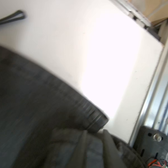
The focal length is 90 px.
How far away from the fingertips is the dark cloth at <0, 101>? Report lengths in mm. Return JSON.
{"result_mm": 109}
